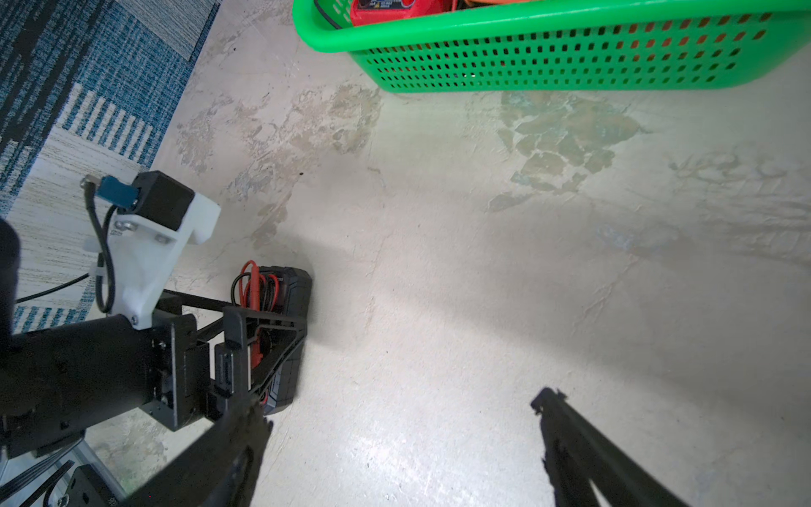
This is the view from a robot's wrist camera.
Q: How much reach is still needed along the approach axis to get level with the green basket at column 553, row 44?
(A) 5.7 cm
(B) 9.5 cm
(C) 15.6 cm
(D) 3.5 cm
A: C
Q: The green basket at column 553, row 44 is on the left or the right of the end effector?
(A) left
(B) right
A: B
